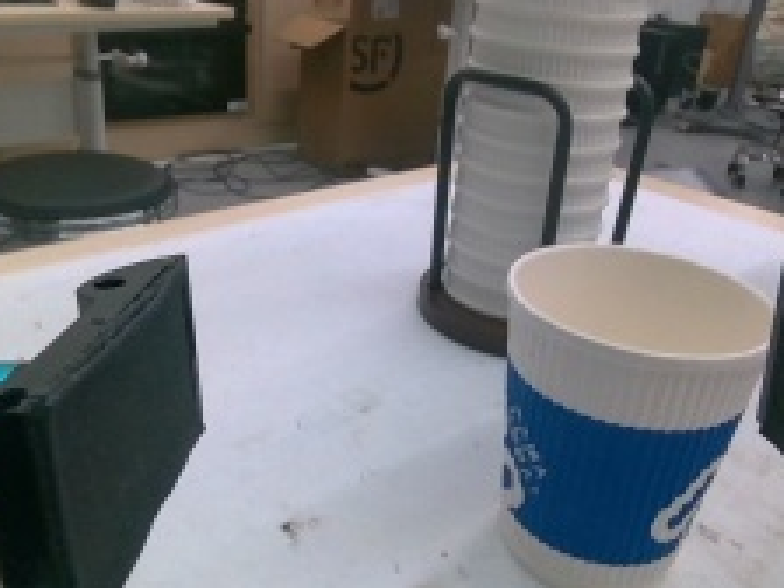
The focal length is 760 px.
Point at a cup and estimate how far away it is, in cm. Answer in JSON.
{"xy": [656, 323], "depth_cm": 24.8}
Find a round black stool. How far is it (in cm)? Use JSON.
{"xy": [71, 194], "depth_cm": 114.2}
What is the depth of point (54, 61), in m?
2.05
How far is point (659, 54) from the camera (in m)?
3.69
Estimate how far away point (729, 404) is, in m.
0.20
